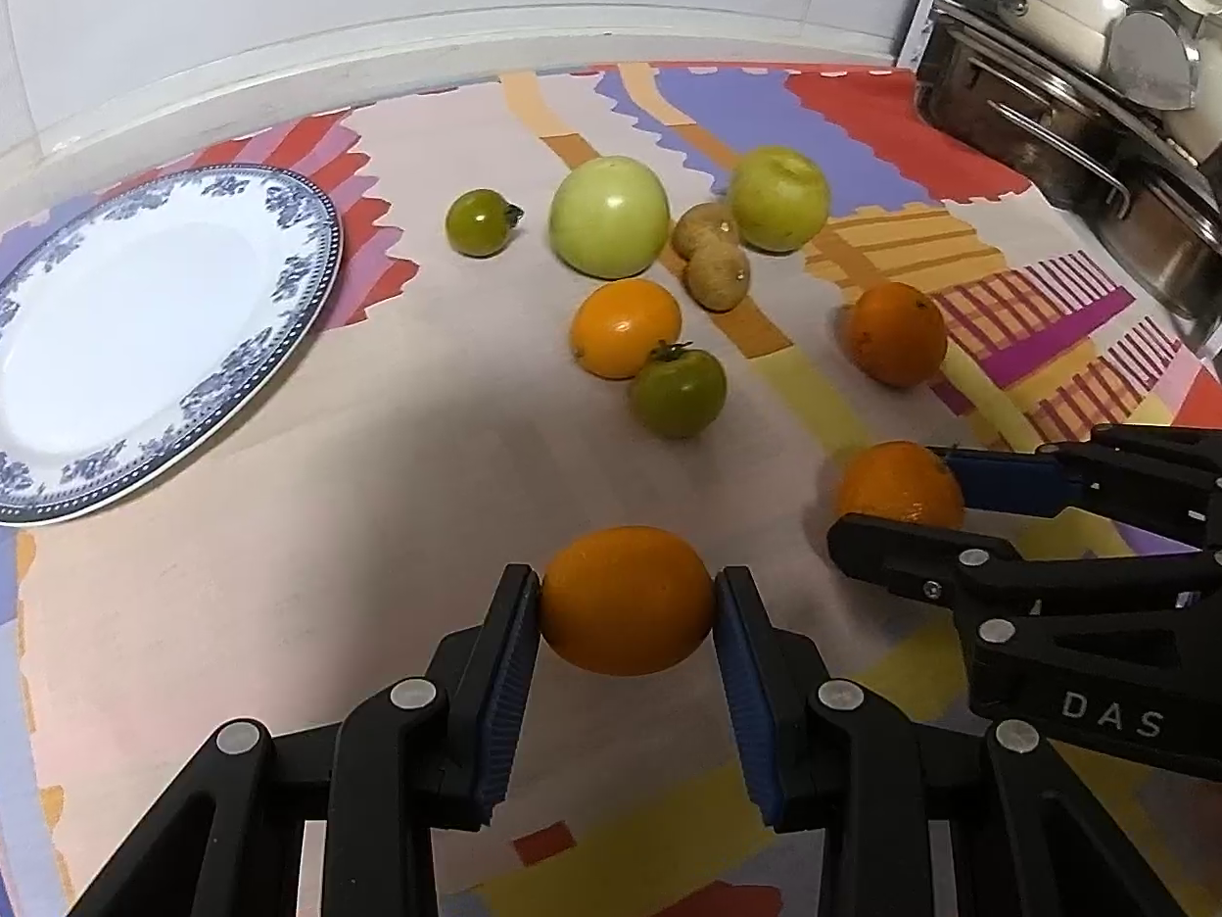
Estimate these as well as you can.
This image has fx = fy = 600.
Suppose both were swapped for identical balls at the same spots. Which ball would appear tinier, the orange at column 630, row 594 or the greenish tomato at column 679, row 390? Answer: the greenish tomato
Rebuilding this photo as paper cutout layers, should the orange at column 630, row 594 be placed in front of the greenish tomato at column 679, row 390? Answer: yes
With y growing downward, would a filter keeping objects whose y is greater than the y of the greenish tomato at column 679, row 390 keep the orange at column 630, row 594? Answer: yes
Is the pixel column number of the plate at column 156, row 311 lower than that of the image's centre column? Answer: yes
